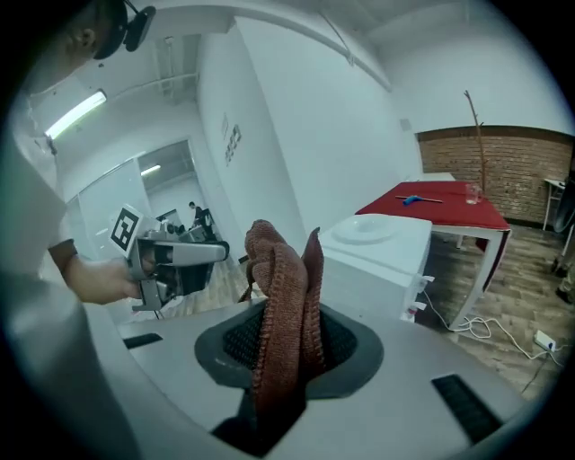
### Compute the depth of the surface at (234, 253) in camera coordinates. No need to be exact.
2293 millimetres

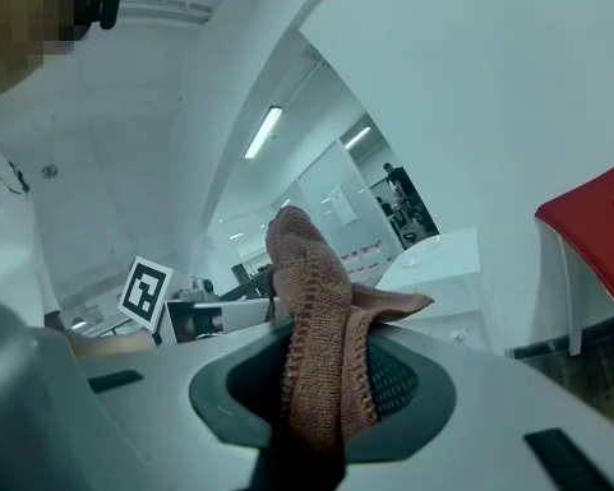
### Compute the depth of the surface at (426, 65) in camera coordinates. No need to be exact.
448 millimetres

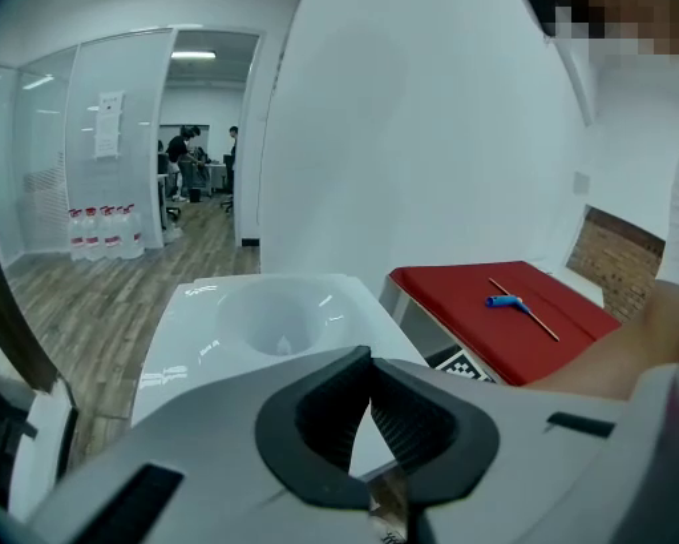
### Compute the depth of the surface at (411, 279) in camera coordinates. No need to be exact.
583 millimetres

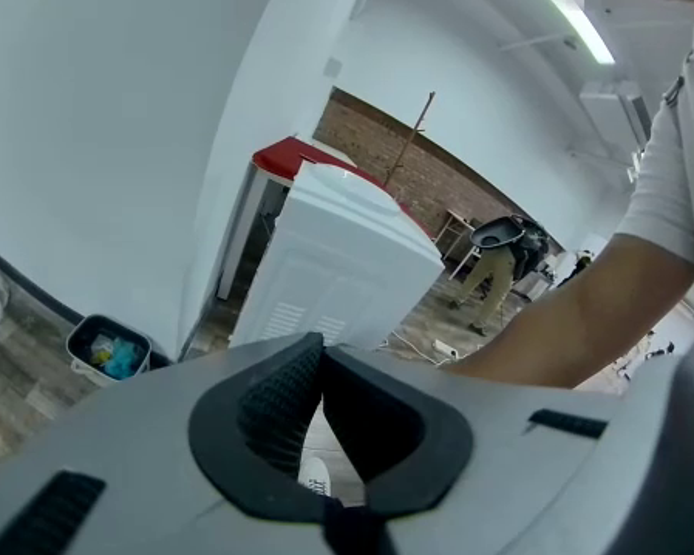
### Compute the depth of the surface at (500, 153) in camera coordinates. No need to be exact.
2592 millimetres

